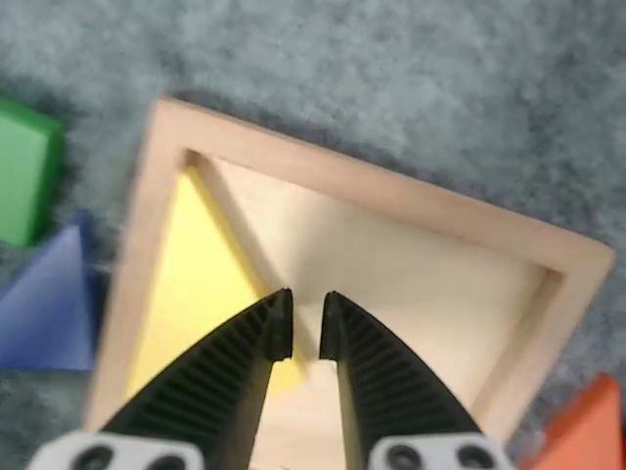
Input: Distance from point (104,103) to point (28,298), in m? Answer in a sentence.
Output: The Euclidean distance from point (28,298) to point (104,103) measures 0.060 m.
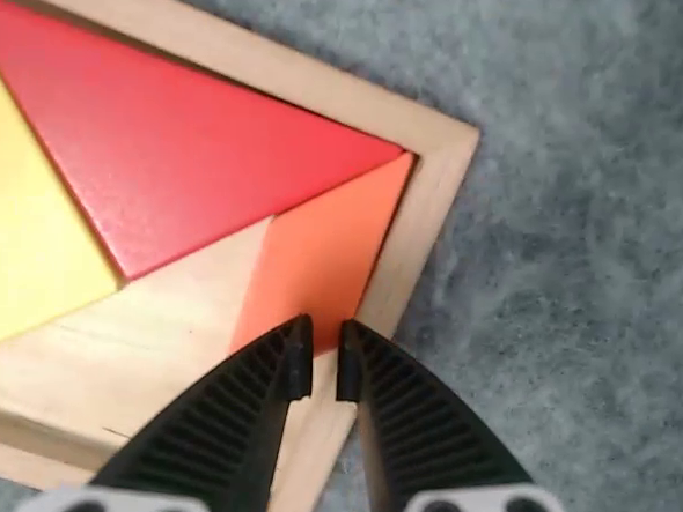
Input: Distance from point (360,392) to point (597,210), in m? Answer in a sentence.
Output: The Euclidean distance from point (597,210) to point (360,392) measures 0.074 m.
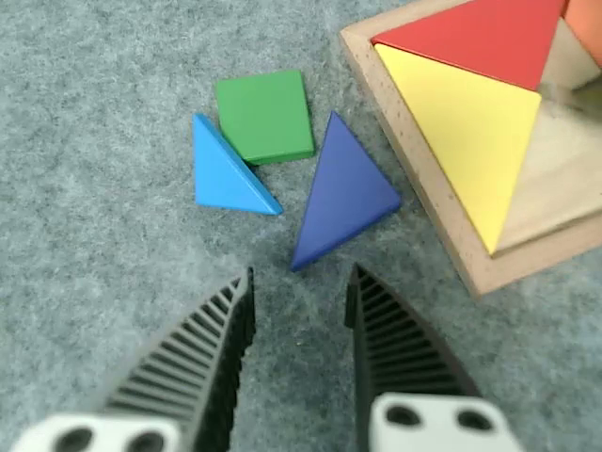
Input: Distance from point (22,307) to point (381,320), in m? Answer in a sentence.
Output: The Euclidean distance from point (381,320) to point (22,307) measures 0.142 m.
